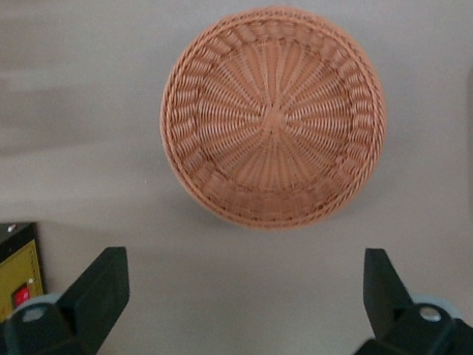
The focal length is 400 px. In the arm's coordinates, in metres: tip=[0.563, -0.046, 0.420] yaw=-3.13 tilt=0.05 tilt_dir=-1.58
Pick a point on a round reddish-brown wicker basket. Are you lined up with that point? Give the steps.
Round reddish-brown wicker basket: pixel (274, 114)
Going straight down, the gripper lands at: (268, 128)
Gap right in the image ≈ 0.008 m
Gap up in the image ≈ 0.020 m
Image right, in the arm's axes = (cos(yaw), sin(yaw)) = (cos(-3.13), sin(-3.13)) = (-1.000, -0.012)
Image up, in the arm's axes = (-sin(yaw), cos(yaw)) = (0.012, -1.000)
Move = gap right × image right + gap up × image up = 0.008 × (-1.000, -0.012) + 0.020 × (0.012, -1.000) = (-0.008, -0.020) m
Goal = tip + move = (0.563, -0.046) + (-0.008, -0.020) = (0.555, -0.066) m
Length of the move = √((-0.008)² + (-0.020)²) = 0.022 m
Lined up (within 0.02 m)? 0.022 ≥ 0.02, so no
